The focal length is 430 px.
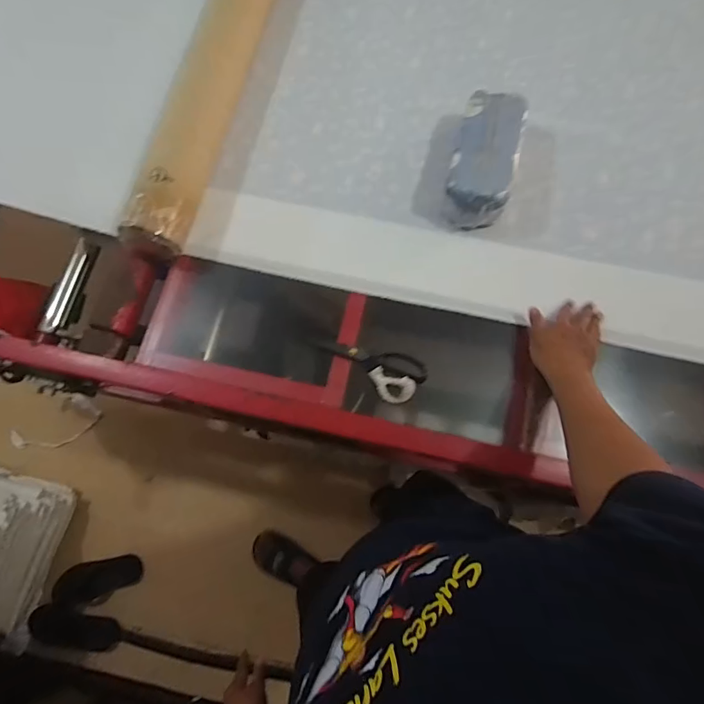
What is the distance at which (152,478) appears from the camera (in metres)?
1.603

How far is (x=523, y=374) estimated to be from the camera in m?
0.720

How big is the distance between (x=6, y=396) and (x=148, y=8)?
1541 mm

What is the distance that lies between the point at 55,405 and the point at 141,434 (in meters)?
0.327

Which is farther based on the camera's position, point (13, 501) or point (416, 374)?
point (13, 501)

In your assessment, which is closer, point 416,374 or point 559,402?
point 559,402

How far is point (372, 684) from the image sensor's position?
0.270 m

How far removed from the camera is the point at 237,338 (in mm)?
1008

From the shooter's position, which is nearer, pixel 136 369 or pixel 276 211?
pixel 136 369

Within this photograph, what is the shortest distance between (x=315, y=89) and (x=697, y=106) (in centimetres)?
73.5

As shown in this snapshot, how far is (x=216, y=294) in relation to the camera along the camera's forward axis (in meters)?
0.983

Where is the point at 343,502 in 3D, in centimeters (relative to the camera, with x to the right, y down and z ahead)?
(-3.0, 52.5, 150.4)

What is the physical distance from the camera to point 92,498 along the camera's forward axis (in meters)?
1.564

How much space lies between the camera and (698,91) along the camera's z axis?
828mm

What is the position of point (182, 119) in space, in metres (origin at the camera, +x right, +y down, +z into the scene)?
(-0.328, -0.452, 0.837)

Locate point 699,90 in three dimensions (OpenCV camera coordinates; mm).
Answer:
(666, -500, 827)

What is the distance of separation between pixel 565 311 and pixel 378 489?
93.7 cm

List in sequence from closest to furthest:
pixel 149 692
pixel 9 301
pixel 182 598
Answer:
pixel 9 301
pixel 149 692
pixel 182 598

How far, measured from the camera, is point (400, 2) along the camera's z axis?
0.961 m

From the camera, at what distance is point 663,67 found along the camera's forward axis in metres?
0.896

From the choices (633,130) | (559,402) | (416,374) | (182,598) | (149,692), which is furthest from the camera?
(182,598)

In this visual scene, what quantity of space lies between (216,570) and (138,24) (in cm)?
204.9

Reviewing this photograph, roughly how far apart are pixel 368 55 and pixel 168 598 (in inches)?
67.58
